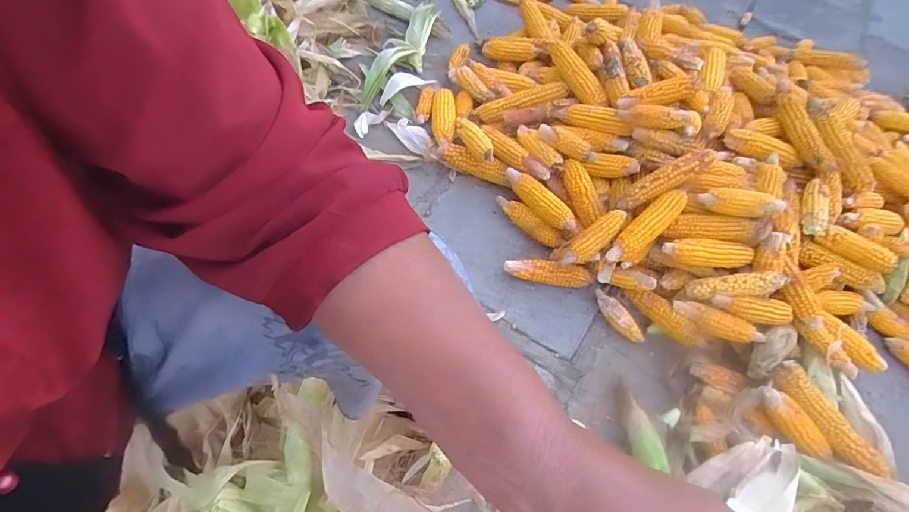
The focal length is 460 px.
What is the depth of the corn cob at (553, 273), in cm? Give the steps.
Opposite edges: (503, 264), (592, 280)
Physical span ≈ 16.5 cm
Apparent span = √((592 − 503)² + (280 − 264)²) = 90 px
Distance from the camera = focal length × physical span ÷ apparent span = 460 × 16.5 ÷ 90 = 84.3 cm
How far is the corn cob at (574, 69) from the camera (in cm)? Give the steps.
Opposite edges: (551, 40), (603, 106)
Physical span ≈ 17.7 cm
Apparent span = √((603 − 551)² + (106 − 40)²) = 84 px
Distance from the camera = focal length × physical span ÷ apparent span = 460 × 17.7 ÷ 84 = 96.9 cm
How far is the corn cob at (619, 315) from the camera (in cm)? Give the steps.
Opposite edges: (594, 290), (640, 342)
Physical span ≈ 12.5 cm
Apparent span = √((640 − 594)² + (342 − 290)²) = 69 px
Distance from the camera = focal length × physical span ÷ apparent span = 460 × 12.5 ÷ 69 = 83.3 cm
